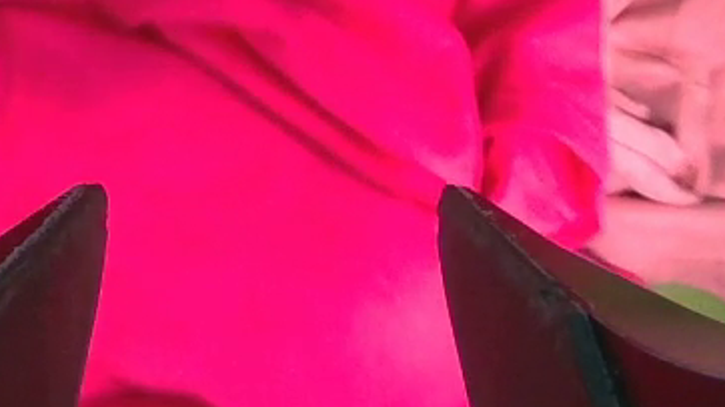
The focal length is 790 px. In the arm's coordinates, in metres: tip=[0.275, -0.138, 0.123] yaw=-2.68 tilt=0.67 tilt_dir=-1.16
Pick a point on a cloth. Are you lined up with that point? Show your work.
Cloth: at (277, 71)
Going straight down, the gripper lands at: (265, 168)
Error right in the picture ≈ 0.002 m
Error up in the picture ≈ 0.022 m
Picture right, in the arm's axes = (cos(yaw), sin(yaw)) = (cos(-2.68), sin(-2.68)) = (-0.895, -0.445)
Picture up, in the arm's axes = (-sin(yaw), cos(yaw)) = (0.445, -0.895)
Move = error right · picture right + error up · picture up = 0.002 · (-0.895, -0.445) + 0.022 · (0.445, -0.895) = (0.008, -0.021) m
Goal = tip + move = (0.275, -0.138) + (0.008, -0.021) = (0.283, -0.159) m
Distance to move = √(0.008² + (-0.021)²) = 0.022 m
Lined up (within 0.02 m)? 0.022 ≥ 0.02, so no
